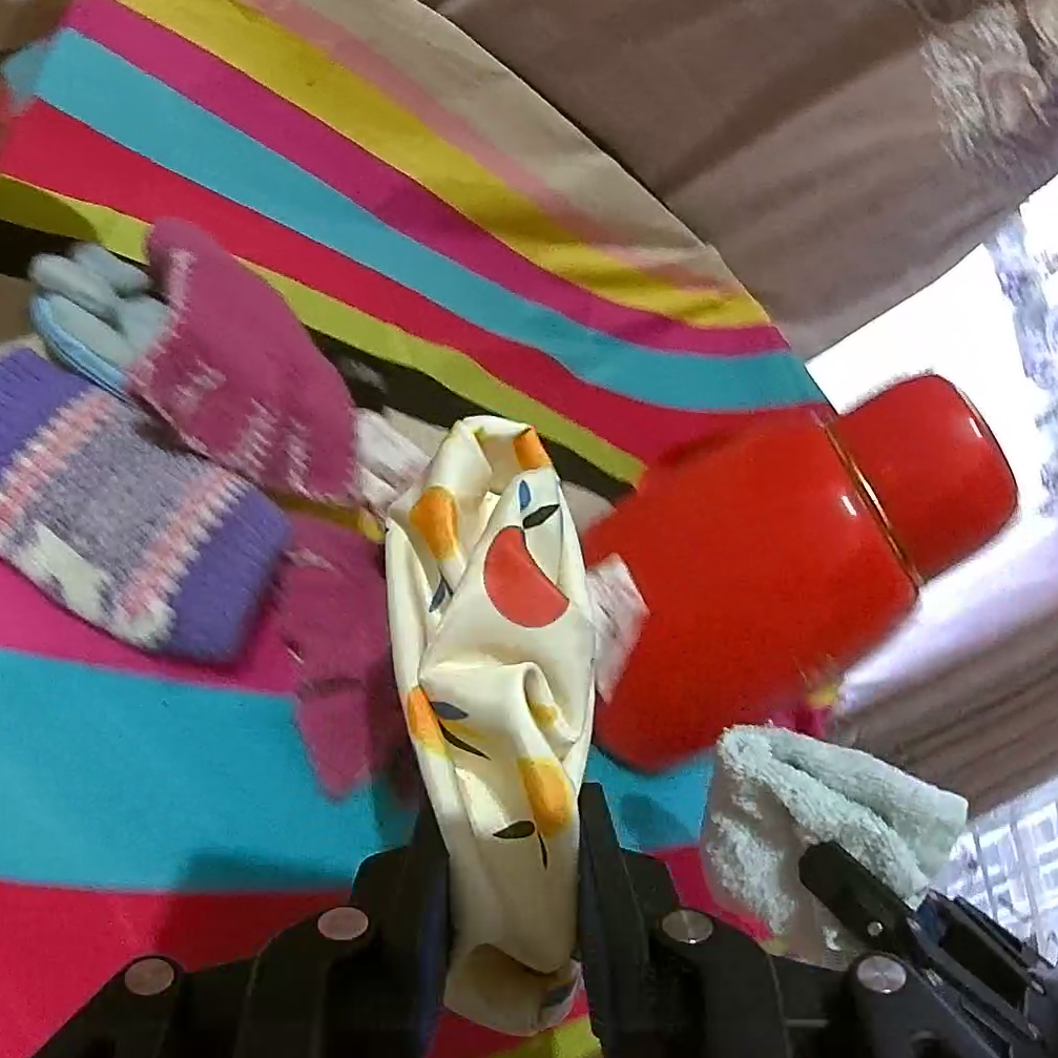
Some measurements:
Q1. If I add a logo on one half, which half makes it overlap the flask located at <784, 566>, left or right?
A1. right

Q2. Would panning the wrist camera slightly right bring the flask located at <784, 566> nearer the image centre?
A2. yes

